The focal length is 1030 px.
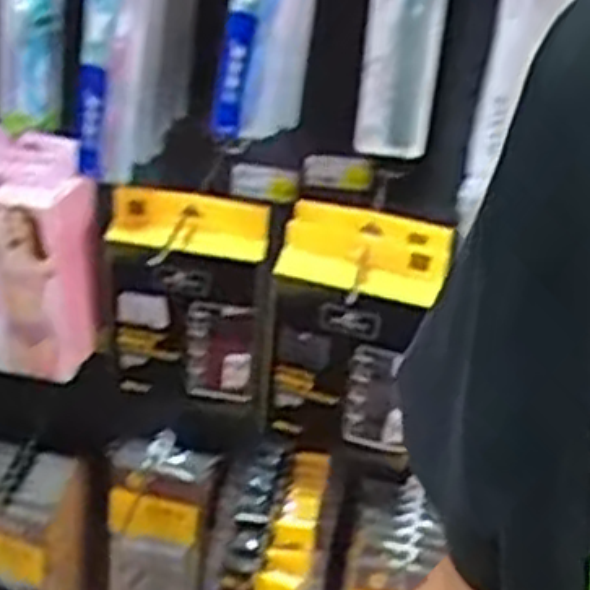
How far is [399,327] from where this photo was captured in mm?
827

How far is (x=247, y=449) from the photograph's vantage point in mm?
1039

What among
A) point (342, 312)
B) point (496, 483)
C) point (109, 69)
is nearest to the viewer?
point (496, 483)

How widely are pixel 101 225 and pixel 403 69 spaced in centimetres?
28.6

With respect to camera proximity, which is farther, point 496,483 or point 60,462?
point 60,462

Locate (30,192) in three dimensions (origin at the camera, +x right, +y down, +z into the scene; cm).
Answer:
(-21.4, -8.3, 82.4)

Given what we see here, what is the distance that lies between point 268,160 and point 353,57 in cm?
15.9

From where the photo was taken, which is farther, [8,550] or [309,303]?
[8,550]

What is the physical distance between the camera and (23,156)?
33.65 inches

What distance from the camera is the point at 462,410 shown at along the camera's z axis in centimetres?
38.6

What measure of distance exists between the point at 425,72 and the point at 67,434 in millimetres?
497

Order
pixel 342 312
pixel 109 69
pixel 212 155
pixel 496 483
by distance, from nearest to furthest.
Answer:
pixel 496 483, pixel 109 69, pixel 342 312, pixel 212 155

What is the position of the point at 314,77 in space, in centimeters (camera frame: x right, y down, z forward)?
(1.6, -17.9, 85.5)

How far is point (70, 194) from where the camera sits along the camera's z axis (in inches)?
32.89

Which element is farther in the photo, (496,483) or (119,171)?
(119,171)

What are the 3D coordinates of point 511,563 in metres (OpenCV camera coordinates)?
(0.072, 0.089, 0.350)

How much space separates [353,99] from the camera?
0.91 meters

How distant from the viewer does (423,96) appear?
0.89 metres

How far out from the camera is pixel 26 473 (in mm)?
986

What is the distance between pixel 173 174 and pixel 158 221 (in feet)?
0.25

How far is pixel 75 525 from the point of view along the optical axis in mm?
1013

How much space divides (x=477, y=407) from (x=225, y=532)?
2.110ft

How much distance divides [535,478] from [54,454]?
2.480 feet
